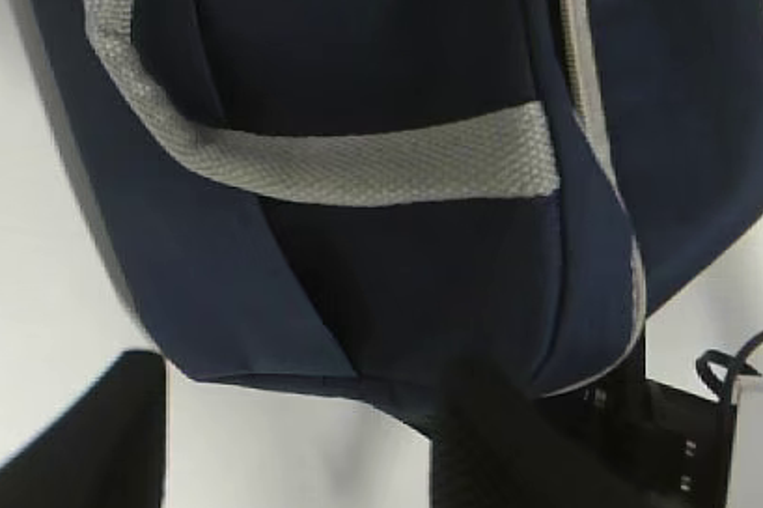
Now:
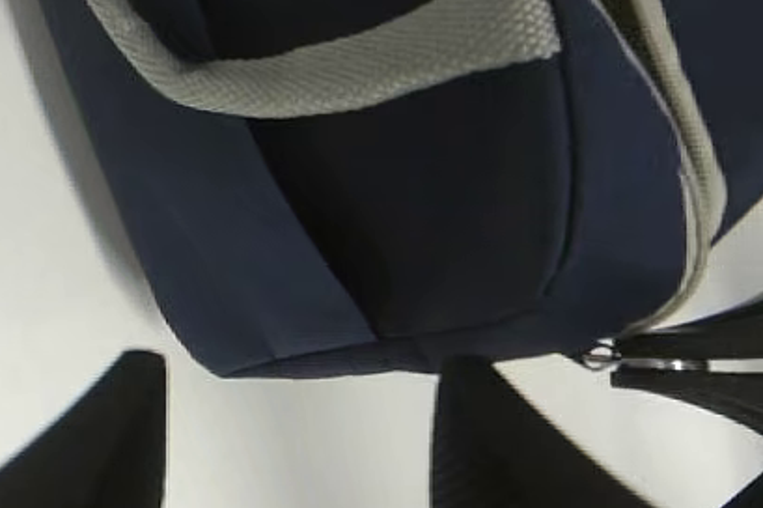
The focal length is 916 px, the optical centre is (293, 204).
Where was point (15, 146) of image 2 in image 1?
[16, 151]
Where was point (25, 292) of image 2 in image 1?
[25, 295]
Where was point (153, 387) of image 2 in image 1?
on the gripper
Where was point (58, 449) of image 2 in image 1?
on the gripper
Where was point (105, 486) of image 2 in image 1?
on the gripper
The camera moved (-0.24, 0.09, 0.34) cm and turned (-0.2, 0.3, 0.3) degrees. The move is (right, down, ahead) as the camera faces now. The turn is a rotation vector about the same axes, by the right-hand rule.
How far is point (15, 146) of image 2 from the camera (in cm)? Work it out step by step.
In image 1: (16, 151)
Lens distortion: small
Corrected for the turn = (16, 151) rotated by (0.2, -0.3, -0.3) degrees = (10, 149)
Disparity in x = 10 − 15 = -5 px, too small to triangulate
Depth ≈ 32.8 cm
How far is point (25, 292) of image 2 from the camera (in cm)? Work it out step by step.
In image 1: (25, 295)
Lens distortion: small
Corrected for the turn = (25, 295) rotated by (0.2, -0.3, -0.3) degrees = (20, 293)
Disparity in x = 20 − 25 = -5 px, too small to triangulate
Depth ≈ 32.8 cm
